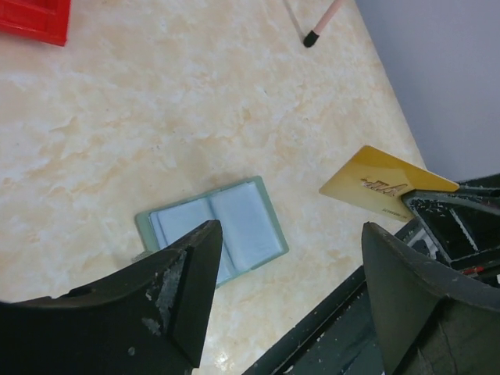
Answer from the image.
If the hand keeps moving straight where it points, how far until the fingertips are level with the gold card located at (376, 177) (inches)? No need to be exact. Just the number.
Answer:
3
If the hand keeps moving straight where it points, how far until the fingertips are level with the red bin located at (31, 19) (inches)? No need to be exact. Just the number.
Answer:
8
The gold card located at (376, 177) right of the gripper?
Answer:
yes
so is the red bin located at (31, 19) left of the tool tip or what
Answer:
yes
